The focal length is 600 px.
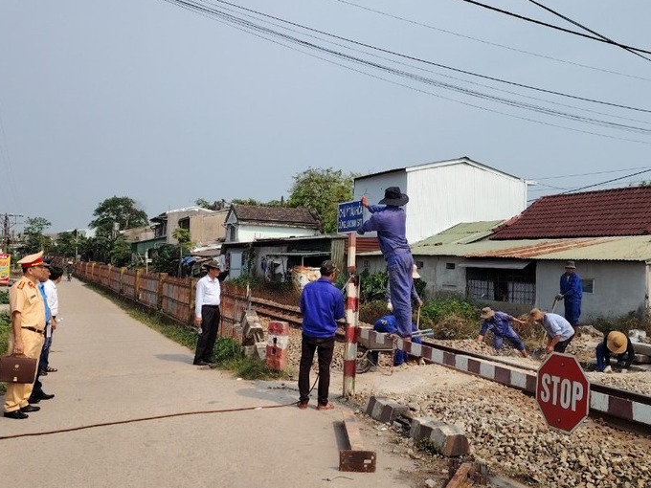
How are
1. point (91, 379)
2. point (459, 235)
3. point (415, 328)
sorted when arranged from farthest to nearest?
point (459, 235)
point (415, 328)
point (91, 379)

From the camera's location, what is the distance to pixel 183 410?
269 inches

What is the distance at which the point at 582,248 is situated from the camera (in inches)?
762

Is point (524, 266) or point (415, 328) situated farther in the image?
point (524, 266)

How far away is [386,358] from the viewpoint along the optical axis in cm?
1095

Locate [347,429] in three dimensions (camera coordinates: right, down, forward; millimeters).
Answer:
(216, 1761, 5635)

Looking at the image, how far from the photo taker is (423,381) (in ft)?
27.9

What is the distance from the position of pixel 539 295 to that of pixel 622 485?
15.2m

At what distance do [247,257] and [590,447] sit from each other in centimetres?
3111

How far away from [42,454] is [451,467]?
11.6ft

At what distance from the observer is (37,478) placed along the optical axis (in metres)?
4.65

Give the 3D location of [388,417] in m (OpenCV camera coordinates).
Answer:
(0.69, 1.89, 6.44)

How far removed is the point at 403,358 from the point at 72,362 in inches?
227

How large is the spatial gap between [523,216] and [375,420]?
22.4 meters

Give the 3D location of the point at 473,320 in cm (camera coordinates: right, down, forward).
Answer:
(456, 235, 1819)

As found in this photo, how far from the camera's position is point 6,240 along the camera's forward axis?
5990cm

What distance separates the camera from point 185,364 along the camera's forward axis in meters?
10.4

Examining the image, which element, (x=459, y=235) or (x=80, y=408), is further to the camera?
(x=459, y=235)

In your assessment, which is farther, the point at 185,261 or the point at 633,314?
the point at 185,261

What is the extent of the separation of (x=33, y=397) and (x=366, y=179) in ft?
96.7

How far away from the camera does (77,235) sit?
8049cm

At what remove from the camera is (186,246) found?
139 feet

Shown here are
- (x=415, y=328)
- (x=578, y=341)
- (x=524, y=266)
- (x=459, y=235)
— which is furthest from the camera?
(x=459, y=235)
